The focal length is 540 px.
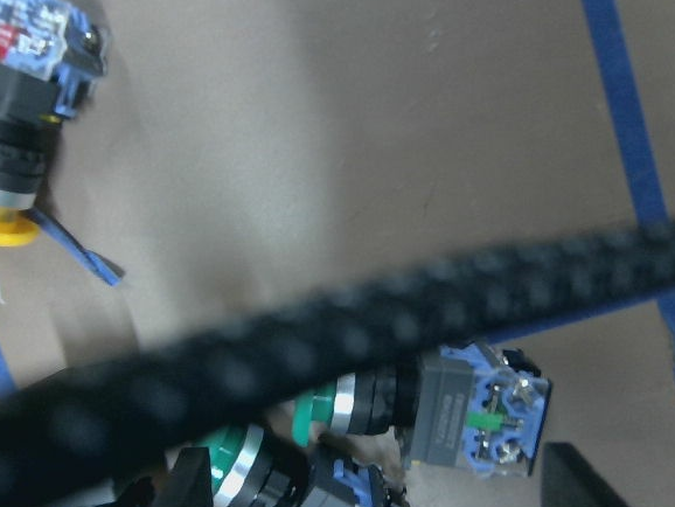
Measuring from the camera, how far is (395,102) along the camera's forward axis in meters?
0.181

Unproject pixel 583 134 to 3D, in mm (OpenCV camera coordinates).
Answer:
(81, -39, 180)

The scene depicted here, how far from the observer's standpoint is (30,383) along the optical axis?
0.202 m

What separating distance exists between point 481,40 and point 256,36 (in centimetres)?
7.3

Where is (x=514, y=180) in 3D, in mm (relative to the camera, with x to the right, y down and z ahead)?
(59, -25, 183)

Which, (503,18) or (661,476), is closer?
(503,18)

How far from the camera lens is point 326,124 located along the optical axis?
18.3 cm

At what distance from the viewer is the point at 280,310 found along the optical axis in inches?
7.64

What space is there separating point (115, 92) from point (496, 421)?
6.52 inches

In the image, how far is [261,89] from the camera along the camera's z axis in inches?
7.15

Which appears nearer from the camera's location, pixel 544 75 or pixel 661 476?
pixel 544 75

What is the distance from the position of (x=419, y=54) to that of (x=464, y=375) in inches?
4.08

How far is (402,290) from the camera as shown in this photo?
191mm

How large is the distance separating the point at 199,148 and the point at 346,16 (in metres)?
0.065

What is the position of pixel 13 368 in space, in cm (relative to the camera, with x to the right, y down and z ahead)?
(-12.2, 4.3, 20.1)

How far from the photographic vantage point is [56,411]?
17.3cm

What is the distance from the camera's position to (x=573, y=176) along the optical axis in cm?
18.3

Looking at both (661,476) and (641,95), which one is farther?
(661,476)

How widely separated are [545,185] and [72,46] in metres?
0.155

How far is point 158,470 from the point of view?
7.68 inches

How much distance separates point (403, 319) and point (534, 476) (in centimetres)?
7.8
